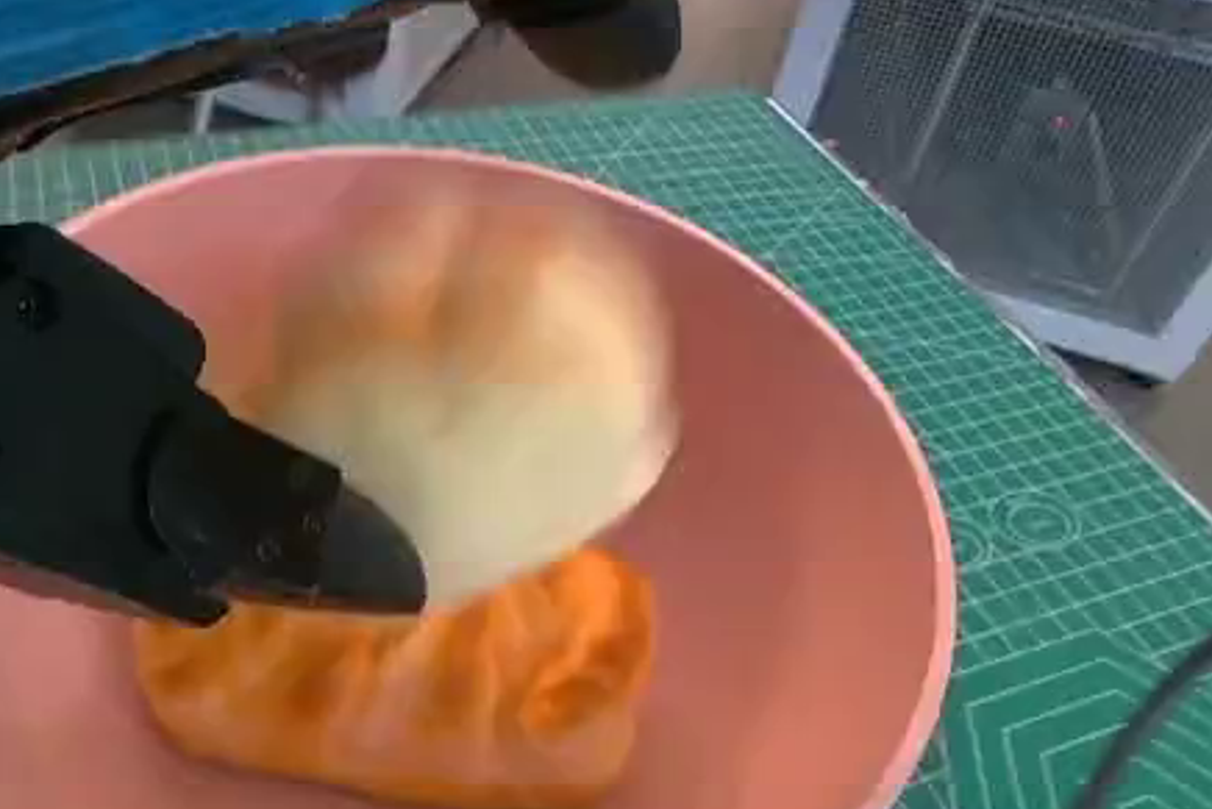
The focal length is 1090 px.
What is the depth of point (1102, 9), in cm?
112.1
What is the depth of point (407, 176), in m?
0.283
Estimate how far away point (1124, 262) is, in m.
1.254
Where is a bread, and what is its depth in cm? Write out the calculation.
Pixel: (496, 704)
Edge pixels: (176, 744), (648, 669)
Size in the image = sqrt((648 - 176)^2 + (744 - 669)^2) = 478 px
Real size: about 9.5 cm
Distance from the camera = focal length * real size / size in the image = 1090 * 9.5 / 478 = 21.7 cm
